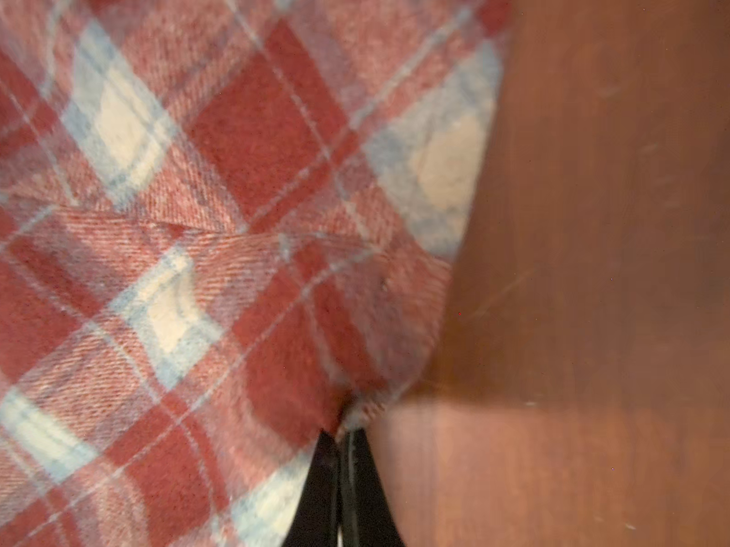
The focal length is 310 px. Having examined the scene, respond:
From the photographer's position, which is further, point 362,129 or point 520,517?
point 520,517

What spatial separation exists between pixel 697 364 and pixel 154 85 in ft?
0.64

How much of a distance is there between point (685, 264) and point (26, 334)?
240 mm

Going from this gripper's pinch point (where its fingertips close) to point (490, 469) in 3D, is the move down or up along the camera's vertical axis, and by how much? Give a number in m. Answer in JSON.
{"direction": "down", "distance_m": 0.021}

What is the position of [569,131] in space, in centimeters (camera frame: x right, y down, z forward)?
(6.4, -4.1, 9.9)

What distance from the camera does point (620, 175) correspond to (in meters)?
0.10

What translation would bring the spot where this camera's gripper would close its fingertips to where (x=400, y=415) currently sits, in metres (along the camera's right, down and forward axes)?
(0.018, 0.002, 0.027)

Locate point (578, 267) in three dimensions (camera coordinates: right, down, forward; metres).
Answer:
(0.071, -0.002, 0.106)

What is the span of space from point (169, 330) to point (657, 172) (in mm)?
171

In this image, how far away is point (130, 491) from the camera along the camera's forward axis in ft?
0.42

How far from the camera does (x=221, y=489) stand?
0.13 meters

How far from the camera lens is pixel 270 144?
0.302 ft

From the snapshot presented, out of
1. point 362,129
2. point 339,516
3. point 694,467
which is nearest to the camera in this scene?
point 339,516

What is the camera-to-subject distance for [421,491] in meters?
0.13

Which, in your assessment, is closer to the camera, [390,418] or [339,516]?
[339,516]

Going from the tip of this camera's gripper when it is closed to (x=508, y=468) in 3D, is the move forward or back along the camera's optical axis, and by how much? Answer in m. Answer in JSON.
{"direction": "forward", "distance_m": 0.026}

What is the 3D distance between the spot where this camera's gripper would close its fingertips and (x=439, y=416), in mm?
41

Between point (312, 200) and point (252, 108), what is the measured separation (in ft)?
0.10

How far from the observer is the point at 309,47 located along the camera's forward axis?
3.42 inches

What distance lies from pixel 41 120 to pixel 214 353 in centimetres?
9.4

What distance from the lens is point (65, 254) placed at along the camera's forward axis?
10.7 cm

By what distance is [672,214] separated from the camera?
101 millimetres

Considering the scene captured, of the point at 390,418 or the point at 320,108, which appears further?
the point at 390,418

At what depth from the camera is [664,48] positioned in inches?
3.68

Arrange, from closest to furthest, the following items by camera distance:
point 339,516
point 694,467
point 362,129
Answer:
1. point 339,516
2. point 362,129
3. point 694,467

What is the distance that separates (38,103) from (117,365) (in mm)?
91

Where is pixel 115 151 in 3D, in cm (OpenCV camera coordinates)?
(-8.2, -3.8, 9.6)
